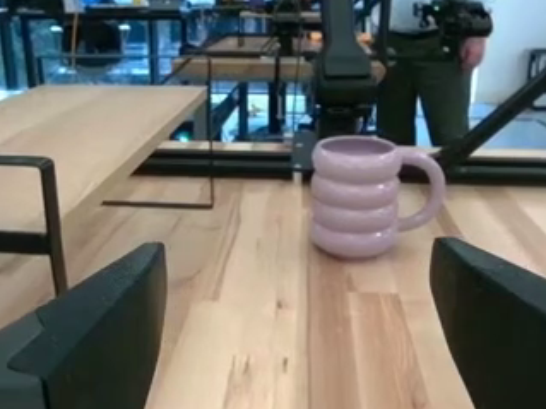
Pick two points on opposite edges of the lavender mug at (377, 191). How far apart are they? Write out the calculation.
Physical span ≈ 11.7 cm
Endpoints: (377, 139), (377, 254)
Span in the image = 254 − 139 = 115 px
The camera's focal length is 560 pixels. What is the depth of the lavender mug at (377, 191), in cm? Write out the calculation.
Depth = focal length × physical span ÷ span in the image = 560 × 11.7 ÷ 115 = 57.0 cm
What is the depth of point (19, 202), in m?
0.285
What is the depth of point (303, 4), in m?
2.616
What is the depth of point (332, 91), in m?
0.712
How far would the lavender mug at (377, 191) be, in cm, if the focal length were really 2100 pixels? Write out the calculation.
Depth = focal length × physical span ÷ span in the image = 2100 × 11.7 ÷ 115 = 213.7 cm
